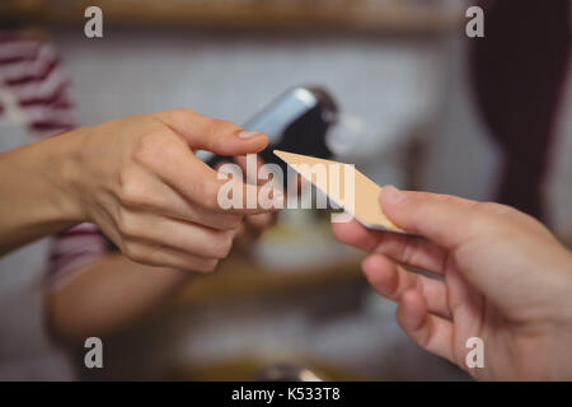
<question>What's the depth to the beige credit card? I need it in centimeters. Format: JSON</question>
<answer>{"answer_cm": 36.2}</answer>
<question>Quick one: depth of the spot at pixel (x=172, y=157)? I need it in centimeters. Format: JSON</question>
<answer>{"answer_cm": 36.0}</answer>
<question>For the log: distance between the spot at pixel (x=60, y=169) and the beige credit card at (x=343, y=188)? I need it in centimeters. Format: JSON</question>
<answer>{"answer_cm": 16.4}</answer>
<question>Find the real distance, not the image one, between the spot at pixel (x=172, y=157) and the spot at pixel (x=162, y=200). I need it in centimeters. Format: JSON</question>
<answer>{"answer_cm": 2.7}</answer>
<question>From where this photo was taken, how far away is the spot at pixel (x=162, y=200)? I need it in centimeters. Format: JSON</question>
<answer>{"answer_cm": 37.3}</answer>
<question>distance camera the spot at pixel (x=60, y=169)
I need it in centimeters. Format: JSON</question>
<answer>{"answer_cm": 40.5}</answer>
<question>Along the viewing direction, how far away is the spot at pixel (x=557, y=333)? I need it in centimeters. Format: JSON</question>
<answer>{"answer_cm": 36.0}</answer>
